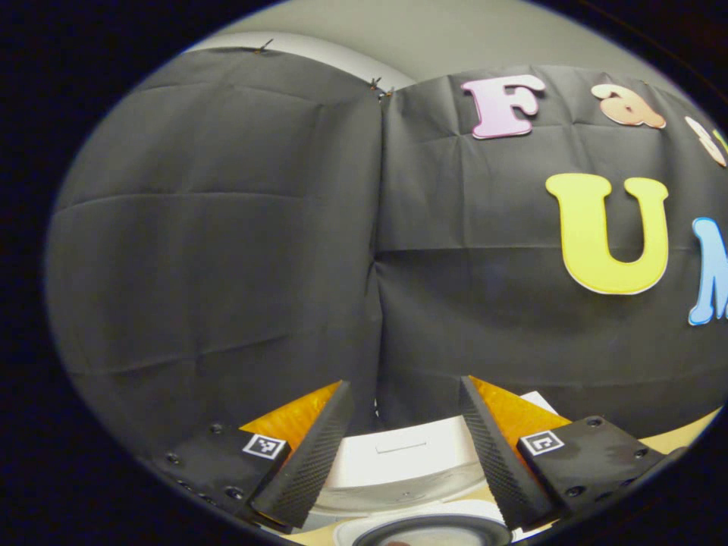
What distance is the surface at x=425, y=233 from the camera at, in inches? ~27.1in
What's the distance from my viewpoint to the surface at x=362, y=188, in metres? ~0.787m
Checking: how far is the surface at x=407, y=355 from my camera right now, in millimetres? ~717mm
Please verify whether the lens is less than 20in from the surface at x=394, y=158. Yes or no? No
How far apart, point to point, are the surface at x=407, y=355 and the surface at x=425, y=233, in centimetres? ~43.3cm
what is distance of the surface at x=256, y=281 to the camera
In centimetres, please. ~55.9cm
